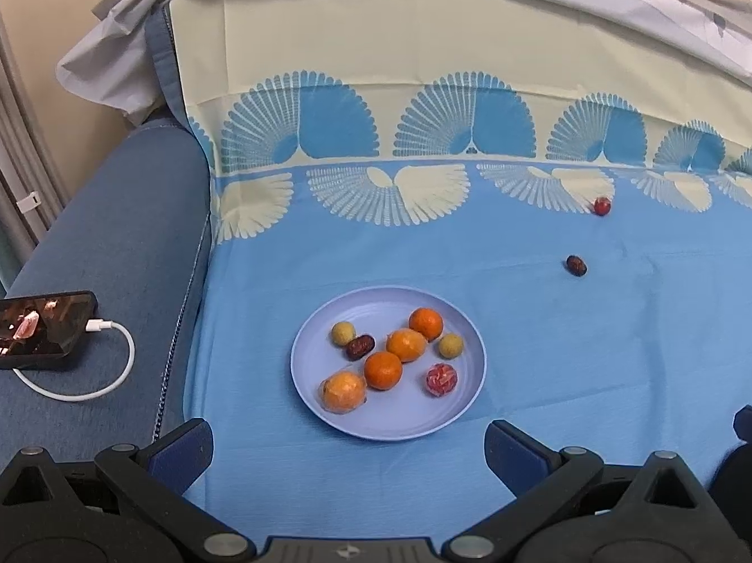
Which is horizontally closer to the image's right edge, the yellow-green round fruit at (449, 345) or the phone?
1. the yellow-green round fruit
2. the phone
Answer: 1
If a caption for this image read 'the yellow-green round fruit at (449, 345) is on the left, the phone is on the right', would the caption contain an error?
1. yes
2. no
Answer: 1
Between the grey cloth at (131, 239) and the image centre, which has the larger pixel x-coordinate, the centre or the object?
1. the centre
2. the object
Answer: 1
